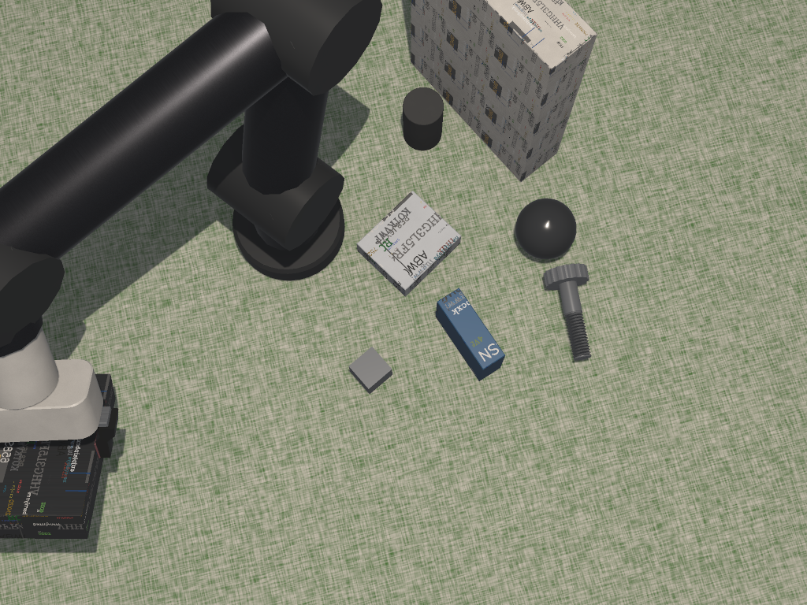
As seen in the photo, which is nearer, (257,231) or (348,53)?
(348,53)

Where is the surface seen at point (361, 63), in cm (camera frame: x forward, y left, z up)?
(131.9, 4.9, 28.0)

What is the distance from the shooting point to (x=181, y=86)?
2.848 feet

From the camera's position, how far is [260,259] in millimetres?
1223

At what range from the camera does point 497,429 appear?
1210 mm

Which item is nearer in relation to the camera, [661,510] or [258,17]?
[258,17]

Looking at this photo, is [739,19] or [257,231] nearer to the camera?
[257,231]

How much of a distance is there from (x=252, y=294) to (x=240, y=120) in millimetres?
208

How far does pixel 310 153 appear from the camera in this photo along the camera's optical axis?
1.038 metres

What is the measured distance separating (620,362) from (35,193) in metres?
0.649

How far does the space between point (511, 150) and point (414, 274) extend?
0.569 feet

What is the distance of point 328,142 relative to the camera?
129.4cm

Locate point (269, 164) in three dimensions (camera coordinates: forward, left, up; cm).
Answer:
(103.5, 12.4, 12.7)

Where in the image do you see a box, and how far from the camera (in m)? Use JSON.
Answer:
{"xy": [469, 334], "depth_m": 1.167}

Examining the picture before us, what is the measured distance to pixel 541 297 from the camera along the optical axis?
1.247 meters

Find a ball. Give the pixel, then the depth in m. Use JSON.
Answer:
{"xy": [545, 228], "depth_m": 1.199}

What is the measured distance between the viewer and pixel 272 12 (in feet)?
2.818

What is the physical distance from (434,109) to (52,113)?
44.8cm

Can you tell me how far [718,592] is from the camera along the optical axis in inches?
45.94
